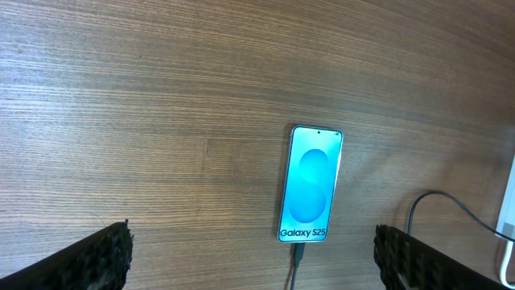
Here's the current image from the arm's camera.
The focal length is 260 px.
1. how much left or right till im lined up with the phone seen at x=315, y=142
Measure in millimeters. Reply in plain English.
Roughly 71 millimetres right for the phone seen at x=315, y=142.
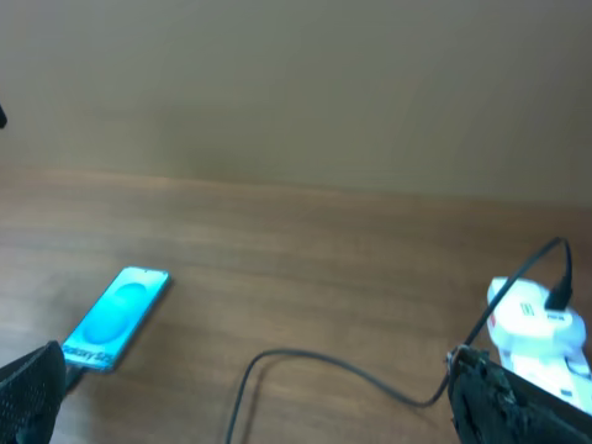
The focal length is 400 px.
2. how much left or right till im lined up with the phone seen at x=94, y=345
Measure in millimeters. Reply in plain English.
Roughly 172 millimetres left for the phone seen at x=94, y=345.
